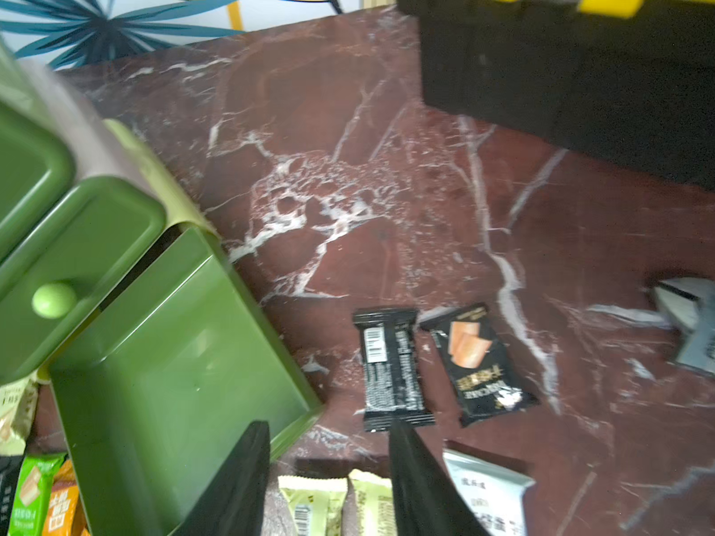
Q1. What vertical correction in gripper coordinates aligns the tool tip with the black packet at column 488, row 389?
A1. 0.08 m down.

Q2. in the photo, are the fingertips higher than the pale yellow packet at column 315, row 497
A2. Yep.

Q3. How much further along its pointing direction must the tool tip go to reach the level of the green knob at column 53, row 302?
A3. About 0.12 m.

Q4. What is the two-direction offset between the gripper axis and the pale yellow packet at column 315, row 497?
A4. 0.01 m to the left, 0.16 m down.

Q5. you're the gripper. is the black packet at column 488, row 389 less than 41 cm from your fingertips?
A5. Yep.

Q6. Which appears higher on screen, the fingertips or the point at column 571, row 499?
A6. The fingertips.

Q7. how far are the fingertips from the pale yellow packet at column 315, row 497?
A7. About 0.17 m.

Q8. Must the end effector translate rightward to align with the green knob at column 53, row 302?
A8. Nope.

